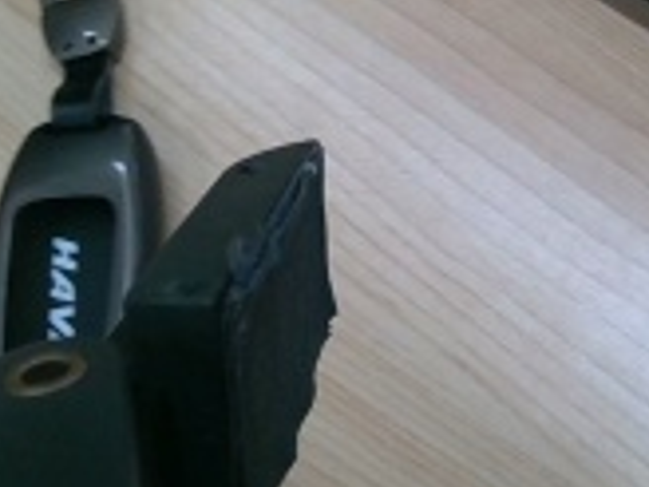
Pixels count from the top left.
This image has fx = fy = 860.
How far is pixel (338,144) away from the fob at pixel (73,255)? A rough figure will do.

0.07 metres

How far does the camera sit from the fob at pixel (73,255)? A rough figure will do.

0.22 metres

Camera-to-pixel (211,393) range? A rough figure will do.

0.07 metres

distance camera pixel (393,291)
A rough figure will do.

0.21 metres

